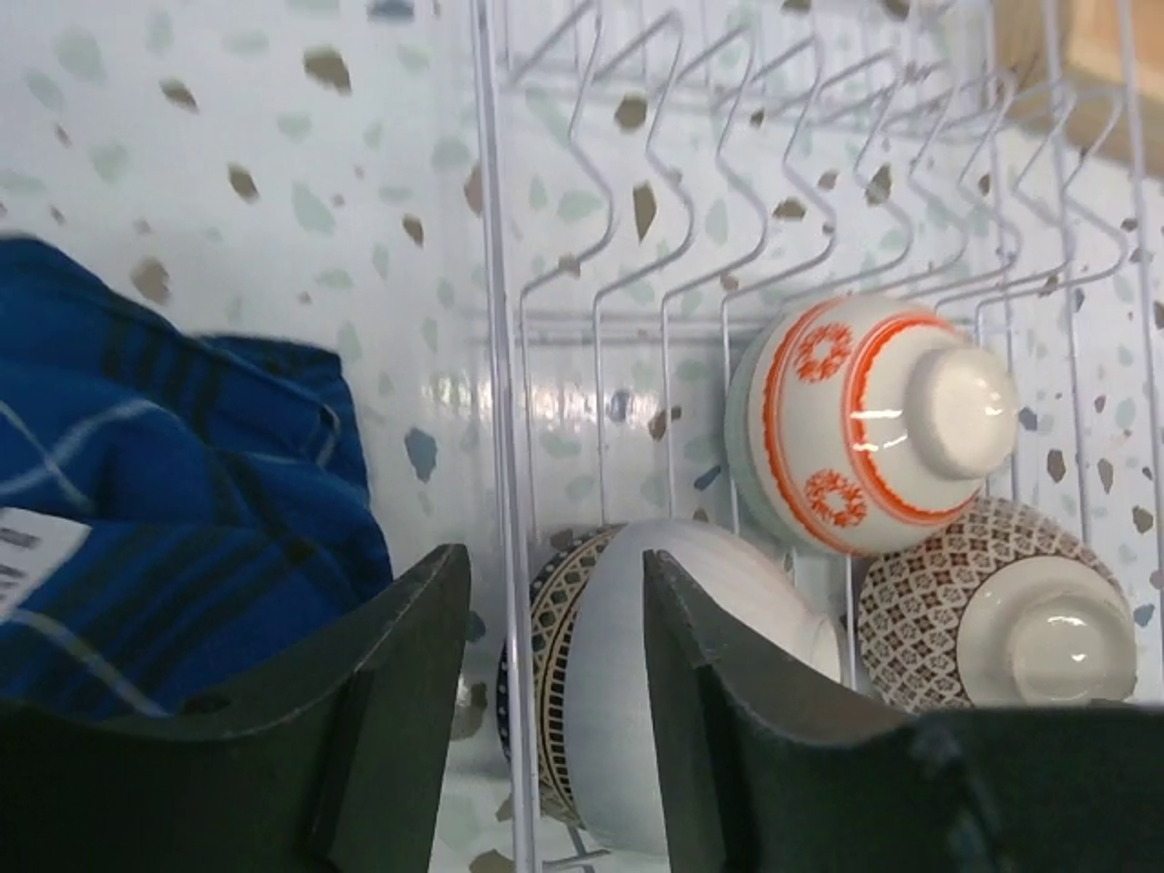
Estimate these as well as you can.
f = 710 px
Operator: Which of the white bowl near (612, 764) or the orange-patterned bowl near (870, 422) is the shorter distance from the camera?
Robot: white bowl
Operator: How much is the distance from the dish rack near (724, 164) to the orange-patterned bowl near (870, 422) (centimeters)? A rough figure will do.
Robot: 15
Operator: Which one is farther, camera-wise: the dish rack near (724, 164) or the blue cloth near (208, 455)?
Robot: dish rack
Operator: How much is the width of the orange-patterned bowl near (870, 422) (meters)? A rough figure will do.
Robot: 0.10
